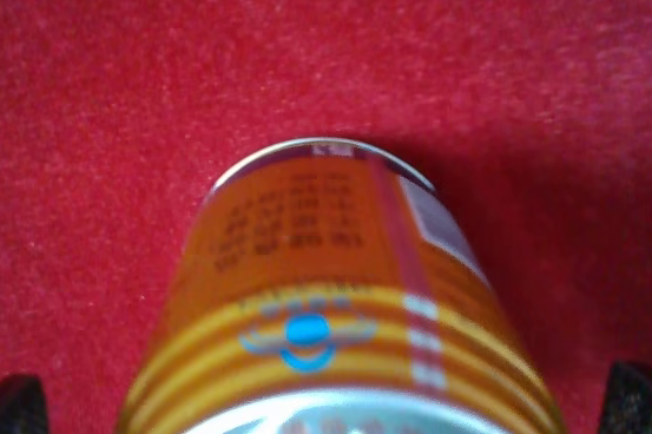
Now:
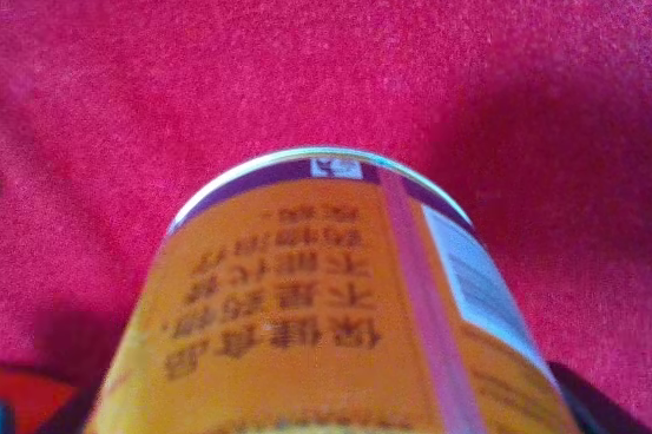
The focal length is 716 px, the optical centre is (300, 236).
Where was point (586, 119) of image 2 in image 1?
[628, 247]
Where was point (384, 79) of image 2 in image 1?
hidden
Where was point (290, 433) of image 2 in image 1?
moved
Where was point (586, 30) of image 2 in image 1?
[636, 140]
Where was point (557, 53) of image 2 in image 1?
[597, 167]
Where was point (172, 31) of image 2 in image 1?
[99, 120]
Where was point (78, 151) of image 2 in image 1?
out of view
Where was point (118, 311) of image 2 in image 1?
out of view
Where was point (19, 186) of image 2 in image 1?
out of view
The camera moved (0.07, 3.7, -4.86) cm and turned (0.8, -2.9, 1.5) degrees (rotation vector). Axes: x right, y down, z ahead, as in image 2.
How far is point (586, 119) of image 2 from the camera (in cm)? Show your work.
In image 1: (628, 247)
Lens distortion: small
With the camera's turn undone = (628, 247) rotated by (-0.8, 2.9, -1.5) degrees = (673, 248)
Parallax in y = 248 − 119 = 129 px
Pixels from centre = 248 − 236 = 12 px
Depth = (focal length × move down − pixels from centre × move ahead) ÷ parallax = (716 × 3.7 − 12 × (-4.86)) ÷ 129 = (2649.2 − (-58.32)) ÷ 129 = 2707.52 ÷ 129 = 21.0 cm
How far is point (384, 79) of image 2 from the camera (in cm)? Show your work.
In image 1: hidden, so can't triangulate
Depth by eye ≈ 21.0 cm
